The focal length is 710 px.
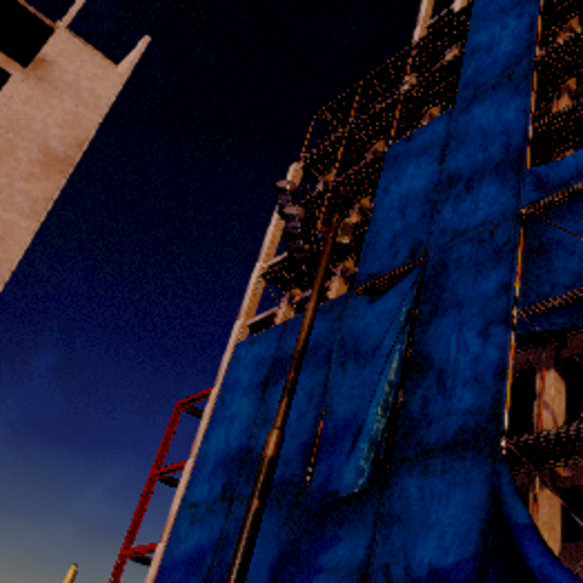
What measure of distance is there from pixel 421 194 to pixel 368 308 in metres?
5.26

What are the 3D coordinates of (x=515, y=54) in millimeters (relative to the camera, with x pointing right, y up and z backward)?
(8973, 9427, -27381)

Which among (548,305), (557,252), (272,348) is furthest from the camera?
(272,348)

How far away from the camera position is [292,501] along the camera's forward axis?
23.3 meters

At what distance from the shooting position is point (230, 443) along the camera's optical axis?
28.7 metres

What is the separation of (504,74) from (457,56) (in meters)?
4.89

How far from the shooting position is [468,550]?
1645cm

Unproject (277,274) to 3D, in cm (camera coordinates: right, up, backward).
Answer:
(-44, 81, -3527)

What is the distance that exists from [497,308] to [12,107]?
2946 centimetres

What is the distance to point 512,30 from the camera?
28.6 m

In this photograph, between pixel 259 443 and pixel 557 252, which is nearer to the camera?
pixel 557 252

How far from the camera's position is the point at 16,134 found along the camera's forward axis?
3926 cm

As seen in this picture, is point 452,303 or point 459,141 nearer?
point 452,303

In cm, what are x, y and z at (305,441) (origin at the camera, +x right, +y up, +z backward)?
(65, -515, -2455)

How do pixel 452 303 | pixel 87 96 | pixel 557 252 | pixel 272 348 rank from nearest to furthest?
pixel 557 252 < pixel 452 303 < pixel 272 348 < pixel 87 96

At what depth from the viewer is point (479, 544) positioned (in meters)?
16.3

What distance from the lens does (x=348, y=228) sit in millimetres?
16969

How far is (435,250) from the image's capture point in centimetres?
2448

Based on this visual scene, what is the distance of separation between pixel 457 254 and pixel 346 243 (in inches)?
306

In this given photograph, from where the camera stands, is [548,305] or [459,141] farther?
[459,141]

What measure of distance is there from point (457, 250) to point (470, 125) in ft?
21.2

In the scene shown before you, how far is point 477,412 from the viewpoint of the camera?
18.6 metres

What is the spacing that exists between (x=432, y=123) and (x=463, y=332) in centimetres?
1226
